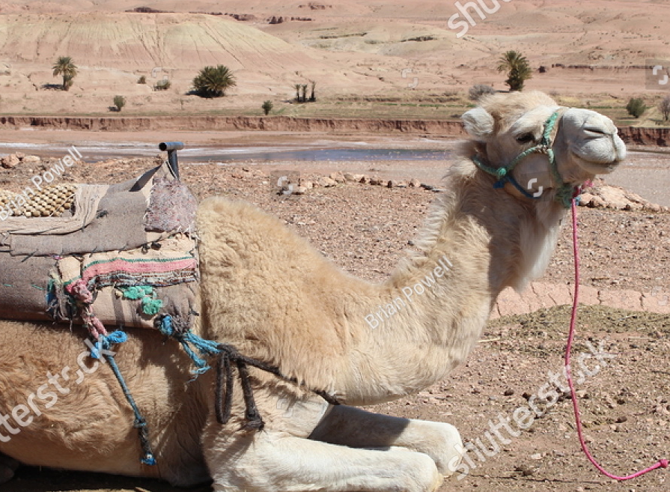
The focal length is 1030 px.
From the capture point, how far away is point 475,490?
18.5 feet

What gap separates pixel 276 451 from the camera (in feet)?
16.5

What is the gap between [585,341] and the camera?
836cm

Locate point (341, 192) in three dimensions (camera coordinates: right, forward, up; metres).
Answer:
(0.10, 15.52, 0.81)

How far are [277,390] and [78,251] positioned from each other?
1206 mm

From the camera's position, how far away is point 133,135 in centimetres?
3886

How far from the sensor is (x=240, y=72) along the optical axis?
58.2m

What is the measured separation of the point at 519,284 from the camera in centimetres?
512

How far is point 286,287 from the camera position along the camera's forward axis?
5080mm

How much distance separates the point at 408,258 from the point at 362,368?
604 mm

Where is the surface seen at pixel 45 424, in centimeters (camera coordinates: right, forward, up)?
(-145, 509, -89)

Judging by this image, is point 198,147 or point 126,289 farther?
point 198,147

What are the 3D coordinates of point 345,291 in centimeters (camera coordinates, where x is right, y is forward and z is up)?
(5, 520, -23)

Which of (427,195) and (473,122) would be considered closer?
(473,122)

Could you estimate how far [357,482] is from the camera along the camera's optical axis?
517 centimetres

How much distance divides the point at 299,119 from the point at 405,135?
455cm

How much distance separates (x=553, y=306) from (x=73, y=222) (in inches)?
223

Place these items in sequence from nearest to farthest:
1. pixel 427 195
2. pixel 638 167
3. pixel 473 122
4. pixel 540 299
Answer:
1. pixel 473 122
2. pixel 540 299
3. pixel 427 195
4. pixel 638 167

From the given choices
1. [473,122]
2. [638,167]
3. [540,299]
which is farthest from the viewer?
[638,167]

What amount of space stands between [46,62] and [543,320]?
54.9 meters

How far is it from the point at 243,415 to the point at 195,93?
1848 inches

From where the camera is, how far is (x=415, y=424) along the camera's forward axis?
559 centimetres
